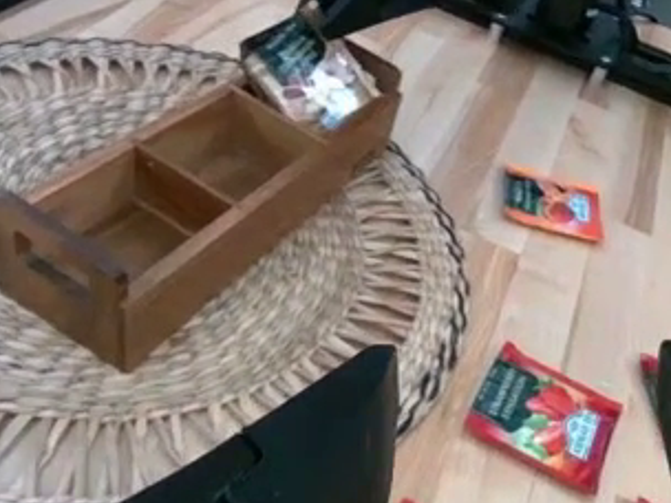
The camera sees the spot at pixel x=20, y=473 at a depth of 0.32 m.
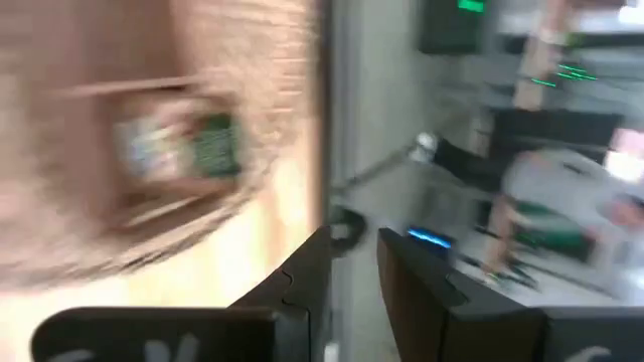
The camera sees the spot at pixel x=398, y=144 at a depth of 2.57 m.
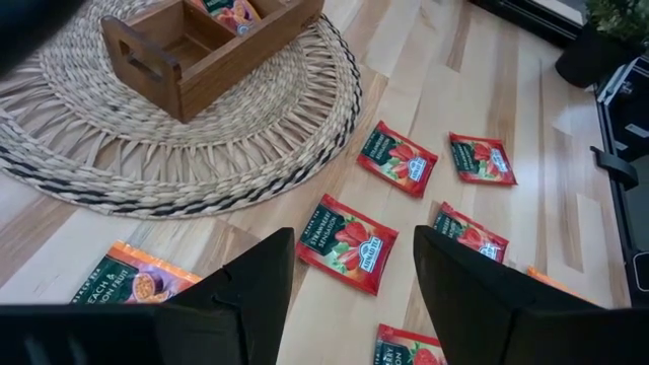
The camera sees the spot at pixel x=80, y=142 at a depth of 0.26 m.
